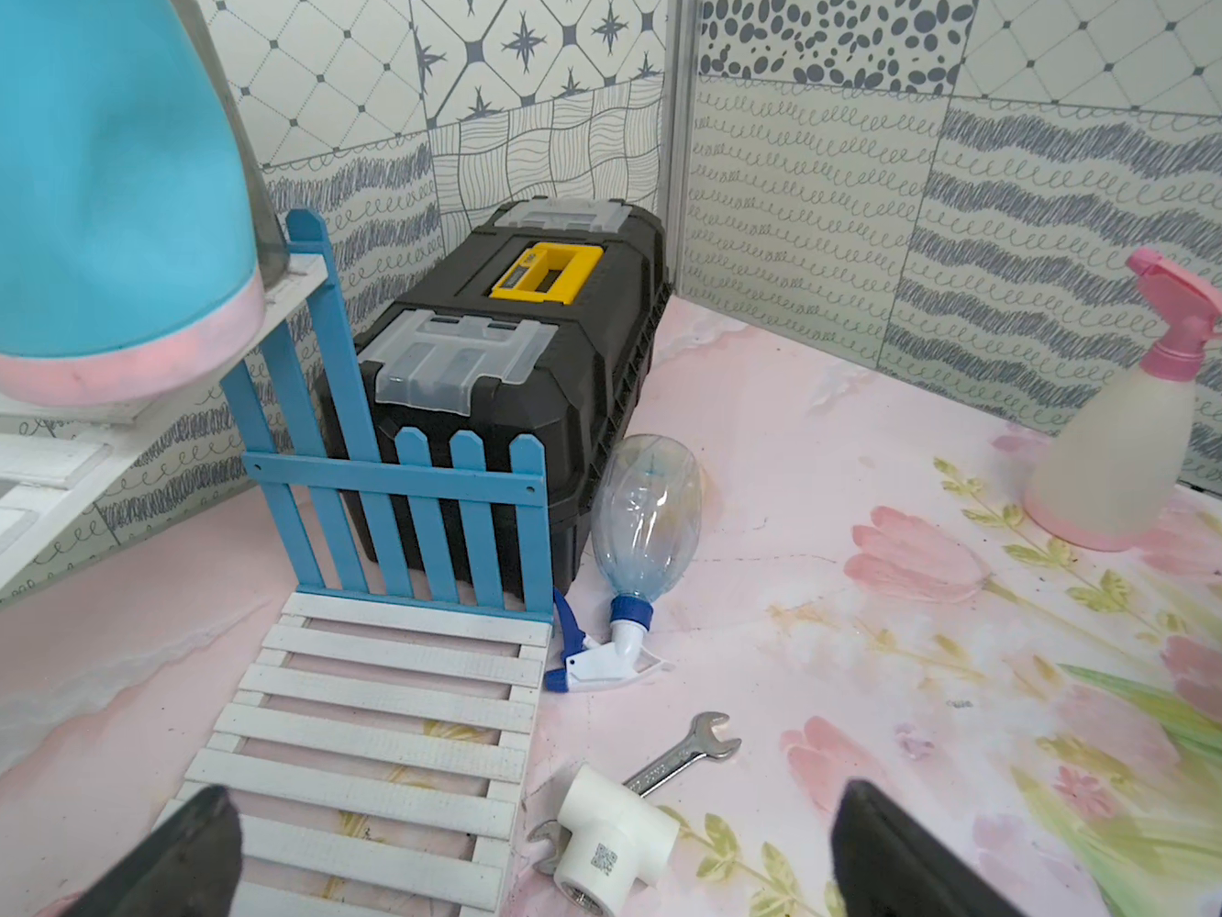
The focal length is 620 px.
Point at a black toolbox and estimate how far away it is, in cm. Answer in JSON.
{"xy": [538, 361], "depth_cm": 41.9}
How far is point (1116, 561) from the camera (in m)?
0.497
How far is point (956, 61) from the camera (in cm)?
61.5
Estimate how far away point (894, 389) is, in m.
0.700
